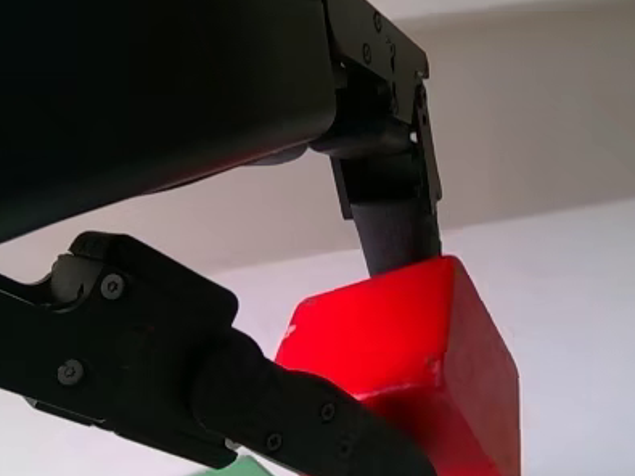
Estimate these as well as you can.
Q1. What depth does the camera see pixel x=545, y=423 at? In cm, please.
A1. 27.7

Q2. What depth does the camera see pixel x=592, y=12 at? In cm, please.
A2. 60.2

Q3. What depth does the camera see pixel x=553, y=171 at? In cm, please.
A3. 61.7

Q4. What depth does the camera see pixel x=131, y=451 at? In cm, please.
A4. 29.9

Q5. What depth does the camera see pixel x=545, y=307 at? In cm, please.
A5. 37.6

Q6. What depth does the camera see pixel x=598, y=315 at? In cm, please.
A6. 36.1

